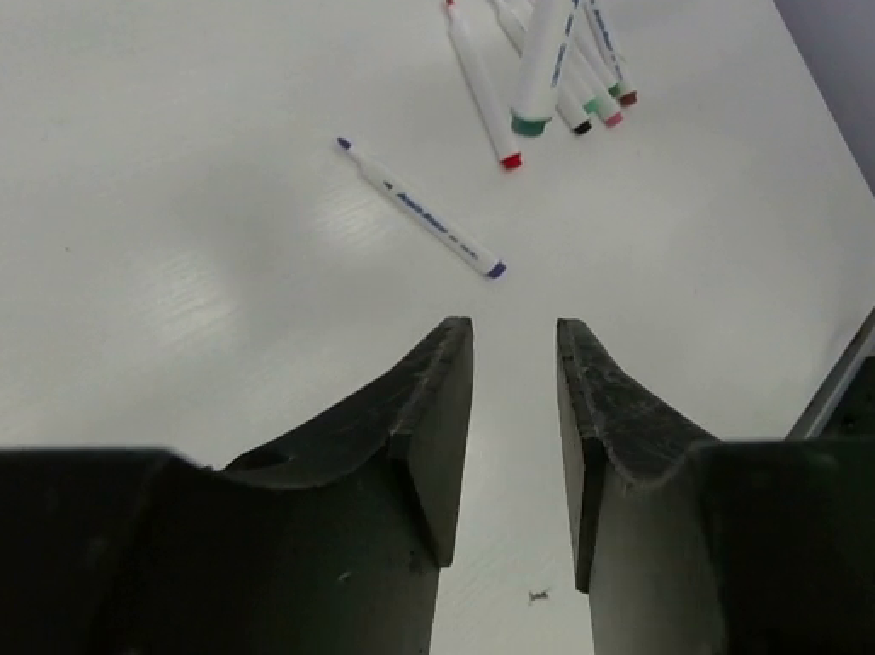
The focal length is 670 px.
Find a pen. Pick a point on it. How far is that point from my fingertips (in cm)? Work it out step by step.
Where the fingertips would meet: pixel (512, 329), depth: about 14.9 cm
Pen: pixel (487, 264), depth: about 36.8 cm
Ahead = object depth - fingertip depth = 36.8 - 14.9 = 21.9 cm
Right of the fingertips: about -2.3 cm
Down from the fingertips: about -1.2 cm
Total distance = sqrt(ahead^2 + right^2 + down^2) = sqrt(21.9^2 + (-2.3)^2 + (-1.2)^2) = 22.1 cm
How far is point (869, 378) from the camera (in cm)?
55.9
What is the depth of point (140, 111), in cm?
28.7
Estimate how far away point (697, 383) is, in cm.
44.8
